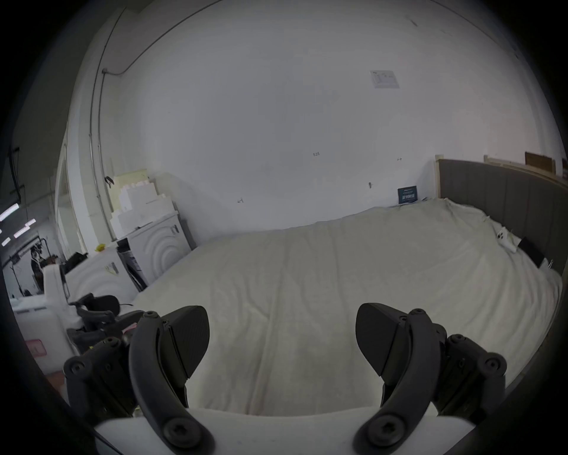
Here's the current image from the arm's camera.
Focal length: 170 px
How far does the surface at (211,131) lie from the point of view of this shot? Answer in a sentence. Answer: By my estimate, the surface at (211,131) is 112.1 centimetres from the camera.
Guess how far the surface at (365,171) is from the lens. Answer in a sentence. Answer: Relative to the camera, the surface at (365,171) sits at a depth of 106.5 centimetres.
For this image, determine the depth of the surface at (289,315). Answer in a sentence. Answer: The depth of the surface at (289,315) is 45.3 centimetres.
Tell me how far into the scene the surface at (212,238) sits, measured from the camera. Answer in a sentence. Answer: Measured from the camera, the surface at (212,238) is 139.6 centimetres away.
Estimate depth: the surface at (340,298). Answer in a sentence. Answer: The z-distance from the camera to the surface at (340,298) is 46.4 centimetres.
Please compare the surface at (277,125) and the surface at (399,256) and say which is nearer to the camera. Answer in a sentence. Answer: Of the two, the surface at (277,125) and the surface at (399,256), the one nearest the camera is the surface at (399,256).
